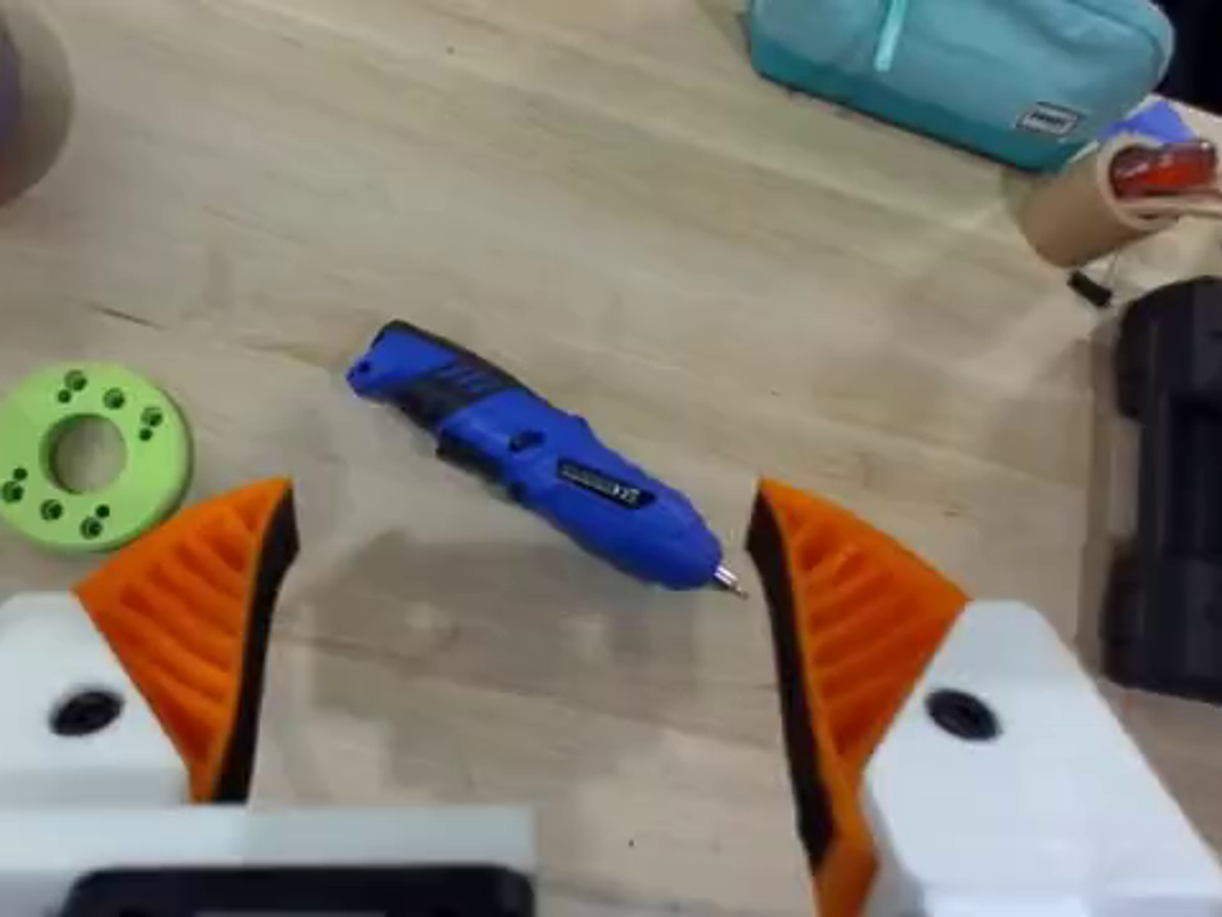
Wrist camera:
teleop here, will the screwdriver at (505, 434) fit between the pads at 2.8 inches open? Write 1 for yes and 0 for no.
1
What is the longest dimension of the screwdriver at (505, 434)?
That's around 8.8 inches.
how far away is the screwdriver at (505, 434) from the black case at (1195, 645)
Straight line: 14.1 inches.
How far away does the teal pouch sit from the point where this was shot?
19.2 inches from the camera.
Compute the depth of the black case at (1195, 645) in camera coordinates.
18.1 inches from the camera.
